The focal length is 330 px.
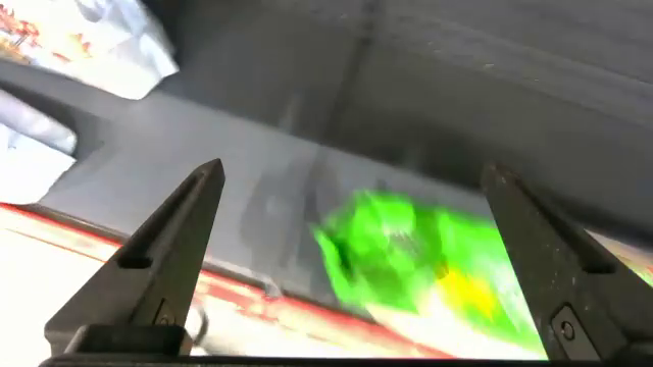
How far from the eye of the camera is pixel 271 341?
27.5 cm

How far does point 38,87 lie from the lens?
32.5 centimetres

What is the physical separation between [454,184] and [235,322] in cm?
24.0

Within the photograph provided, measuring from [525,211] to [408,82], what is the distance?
0.293 metres

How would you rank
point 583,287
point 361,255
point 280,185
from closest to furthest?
point 583,287 < point 361,255 < point 280,185

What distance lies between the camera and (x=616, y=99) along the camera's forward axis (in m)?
0.361

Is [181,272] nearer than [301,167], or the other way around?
[181,272]

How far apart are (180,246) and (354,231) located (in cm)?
12.6

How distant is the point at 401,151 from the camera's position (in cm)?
33.6

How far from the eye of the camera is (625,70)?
1.174 feet

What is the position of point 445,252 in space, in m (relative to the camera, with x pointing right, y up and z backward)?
(0.072, -0.041, -0.201)

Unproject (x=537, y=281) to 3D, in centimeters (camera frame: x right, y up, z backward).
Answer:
(5.8, -2.7, -9.2)

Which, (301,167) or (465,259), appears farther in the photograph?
(301,167)

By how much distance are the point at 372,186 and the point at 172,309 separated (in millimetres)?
256

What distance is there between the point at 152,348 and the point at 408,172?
0.974 ft

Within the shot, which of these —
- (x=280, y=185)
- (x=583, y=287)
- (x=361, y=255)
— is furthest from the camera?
(x=280, y=185)

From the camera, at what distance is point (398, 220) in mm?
202

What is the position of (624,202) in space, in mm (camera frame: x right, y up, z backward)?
(304, -19, -338)

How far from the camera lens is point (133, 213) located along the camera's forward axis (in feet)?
0.956

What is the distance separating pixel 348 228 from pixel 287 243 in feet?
0.358

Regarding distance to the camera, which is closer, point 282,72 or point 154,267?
point 154,267

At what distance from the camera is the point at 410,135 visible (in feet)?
1.122

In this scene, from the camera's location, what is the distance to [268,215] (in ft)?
1.001
